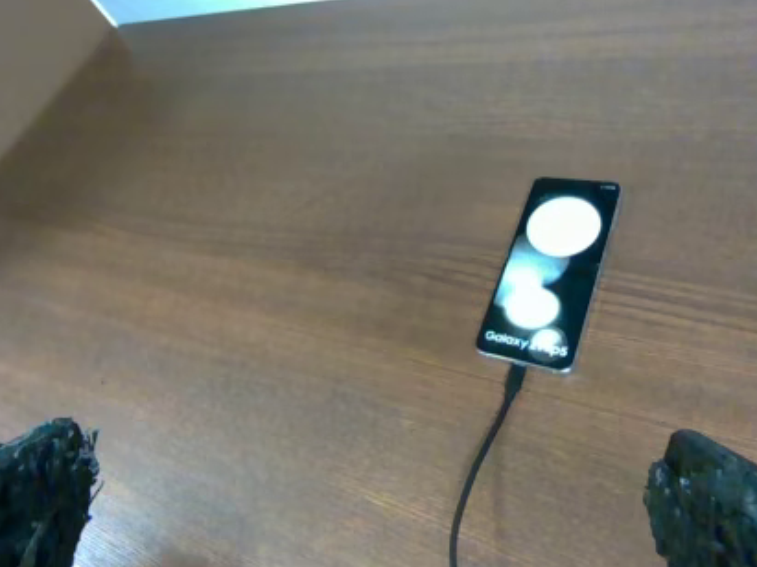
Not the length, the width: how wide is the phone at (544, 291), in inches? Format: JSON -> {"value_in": 2.7}
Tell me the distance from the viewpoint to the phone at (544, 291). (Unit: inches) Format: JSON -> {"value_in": 17.5}
